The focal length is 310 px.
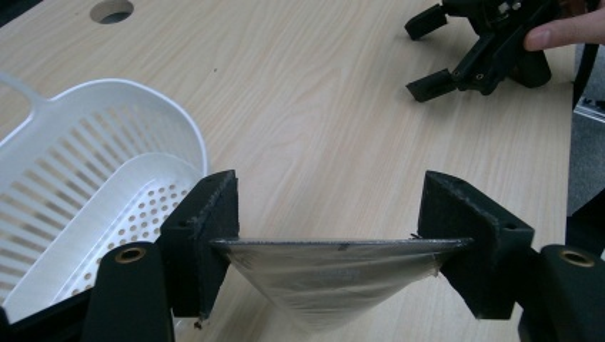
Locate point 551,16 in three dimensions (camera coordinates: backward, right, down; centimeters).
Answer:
(-25.5, 20.6, -12.9)

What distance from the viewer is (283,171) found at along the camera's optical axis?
271mm

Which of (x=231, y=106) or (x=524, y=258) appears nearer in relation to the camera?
(x=524, y=258)

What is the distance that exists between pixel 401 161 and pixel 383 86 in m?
0.093

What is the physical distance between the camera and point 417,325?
0.215m

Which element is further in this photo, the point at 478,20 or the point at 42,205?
the point at 478,20

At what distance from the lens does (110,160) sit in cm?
21.9

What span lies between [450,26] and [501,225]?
0.388 metres

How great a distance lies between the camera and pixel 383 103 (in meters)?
0.314

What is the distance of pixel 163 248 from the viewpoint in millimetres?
69

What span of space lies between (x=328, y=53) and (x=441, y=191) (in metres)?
0.291

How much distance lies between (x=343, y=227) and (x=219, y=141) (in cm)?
13.5

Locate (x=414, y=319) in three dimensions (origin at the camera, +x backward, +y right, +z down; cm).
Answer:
(-21.7, 7.9, 10.5)

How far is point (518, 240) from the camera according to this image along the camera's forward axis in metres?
0.066

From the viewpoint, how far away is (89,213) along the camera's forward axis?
0.714ft

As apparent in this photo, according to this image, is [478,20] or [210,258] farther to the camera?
[478,20]

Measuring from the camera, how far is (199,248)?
0.069 metres
